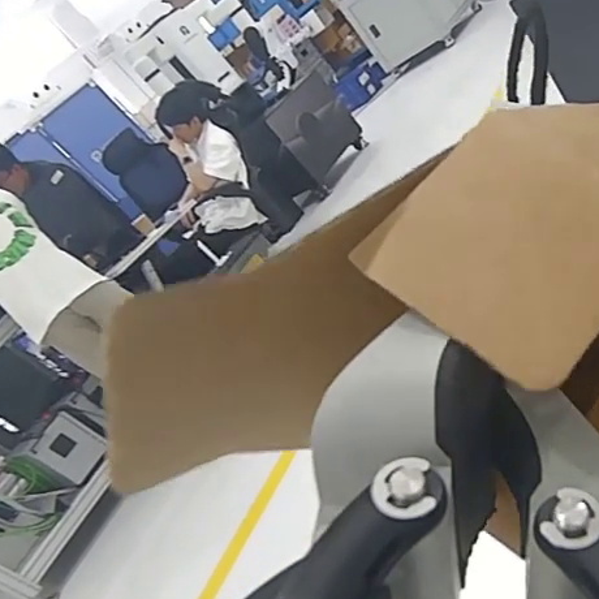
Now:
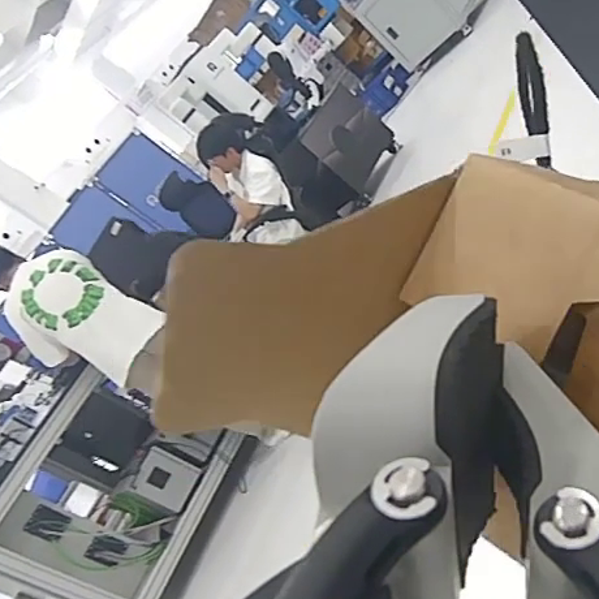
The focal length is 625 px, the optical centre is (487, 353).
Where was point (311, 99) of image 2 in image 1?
[282, 81]
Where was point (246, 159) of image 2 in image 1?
[207, 129]
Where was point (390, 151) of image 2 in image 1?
[355, 147]
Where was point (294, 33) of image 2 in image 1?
[274, 13]
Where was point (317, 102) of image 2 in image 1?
[287, 85]
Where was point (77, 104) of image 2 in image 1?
[32, 46]
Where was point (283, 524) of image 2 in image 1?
[194, 509]
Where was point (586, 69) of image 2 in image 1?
[571, 95]
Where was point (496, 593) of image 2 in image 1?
hidden
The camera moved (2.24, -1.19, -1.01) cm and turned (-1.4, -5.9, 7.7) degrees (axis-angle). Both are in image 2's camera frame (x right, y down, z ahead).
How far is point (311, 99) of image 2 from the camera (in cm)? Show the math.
In image 1: (282, 81)
Lens distortion: small
Corrected for the turn = (282, 81) rotated by (1.4, 5.9, -7.7) degrees = (315, 97)
Shift in x = 315 - 311 = 4 px, too small to triangulate
Depth ≈ 474.7 cm
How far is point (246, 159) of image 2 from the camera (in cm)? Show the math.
In image 1: (207, 129)
Lens distortion: small
Corrected for the turn = (207, 129) rotated by (1.4, 5.9, -7.7) degrees = (252, 156)
Shift in x = 252 - 246 = 6 px, too small to triangulate
Depth ≈ 336.6 cm
